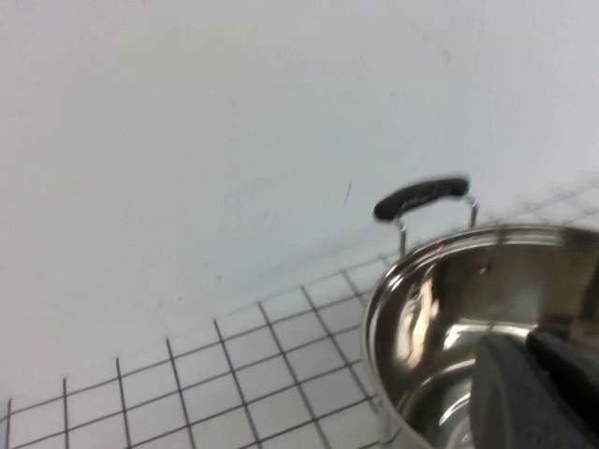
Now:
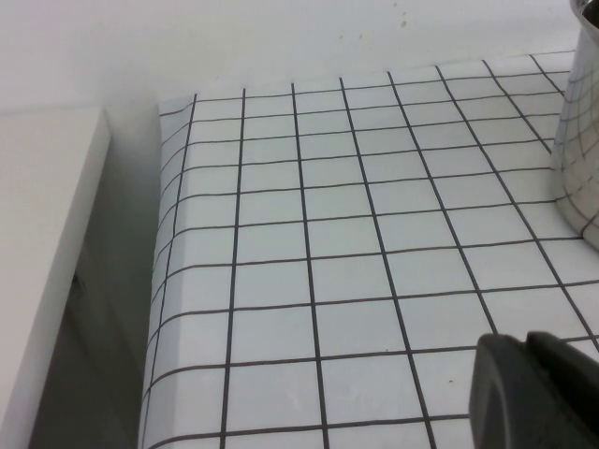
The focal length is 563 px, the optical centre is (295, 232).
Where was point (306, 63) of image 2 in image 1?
[127, 339]
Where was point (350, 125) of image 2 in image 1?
[185, 418]
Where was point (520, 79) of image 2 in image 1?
[339, 310]
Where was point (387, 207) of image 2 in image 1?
out of view
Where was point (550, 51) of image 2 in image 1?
[359, 264]
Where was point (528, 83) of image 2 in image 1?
[346, 315]
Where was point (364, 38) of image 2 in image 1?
[182, 303]
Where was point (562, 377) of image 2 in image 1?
on the gripper
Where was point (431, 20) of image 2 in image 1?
[244, 271]
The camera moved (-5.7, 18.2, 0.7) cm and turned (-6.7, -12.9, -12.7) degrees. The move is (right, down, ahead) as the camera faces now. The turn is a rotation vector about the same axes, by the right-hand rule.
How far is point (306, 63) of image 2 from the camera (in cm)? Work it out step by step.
Match in image 1: (127, 339)
Lens distortion: small
With the camera's turn undone = (127, 339) rotated by (6.7, 12.9, 12.7) degrees = (248, 245)
Parallax in y = 245 − 63 = 182 px
Pixels from centre = 245 − 232 = 13 px
Depth = (focal length × move down − pixels from centre × move ahead) / parallax = (563 × 18.2 − 13 × 0.7) / 182 = (10246.6 − 9.1) / 182 = 10237.5 / 182 = 56.2 cm
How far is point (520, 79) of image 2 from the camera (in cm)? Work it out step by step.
Match in image 1: (339, 310)
Lens distortion: small
With the camera's turn undone = (339, 310) rotated by (6.7, 12.9, 12.7) degrees = (457, 268)
Parallax in y = 268 − 79 = 189 px
Pixels from centre = 268 − 232 = 36 px
Depth = (focal length × move down − pixels from centre × move ahead) / parallax = (563 × 18.2 − 36 × 0.7) / 189 = (10246.6 − 25.2) / 189 = 10221.4 / 189 = 54.1 cm
